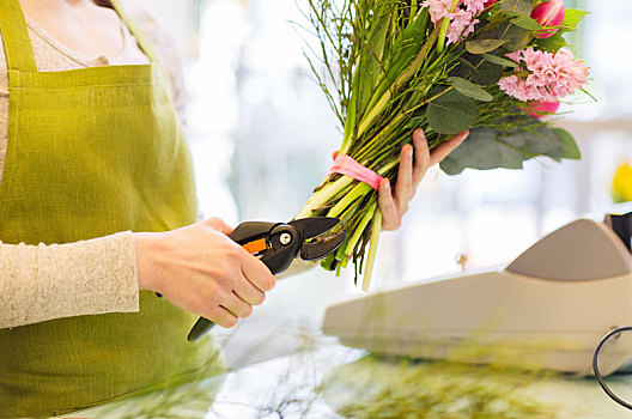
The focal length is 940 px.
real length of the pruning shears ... 7 inches.
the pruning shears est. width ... 2 inches.
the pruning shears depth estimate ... 35 inches.
